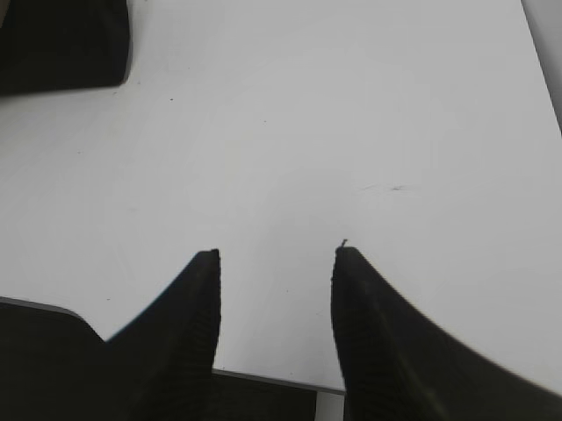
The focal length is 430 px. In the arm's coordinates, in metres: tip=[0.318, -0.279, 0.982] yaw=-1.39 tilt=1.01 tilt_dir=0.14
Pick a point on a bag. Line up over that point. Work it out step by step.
Bag: at (61, 44)
Where the gripper would land: (253, 393)
Gap right in the picture ≈ -0.166 m
Gap up in the picture ≈ 0.262 m
Picture right, in the arm's axes = (cos(yaw), sin(yaw)) = (cos(-1.39), sin(-1.39)) = (0.180, -0.984)
Picture up, in the arm's axes = (-sin(yaw), cos(yaw)) = (0.984, 0.180)
Move = gap right * picture right + gap up * picture up = -0.166 * (0.180, -0.984) + 0.262 * (0.984, 0.180) = (0.228, 0.211) m
Goal = tip + move = (0.318, -0.279) + (0.228, 0.211) = (0.546, -0.068) m
Distance to move = sqrt(0.228^2 + 0.211^2) = 0.311 m
Lined up before the move (within 0.02 m)? 0.311 >= 0.02, so no
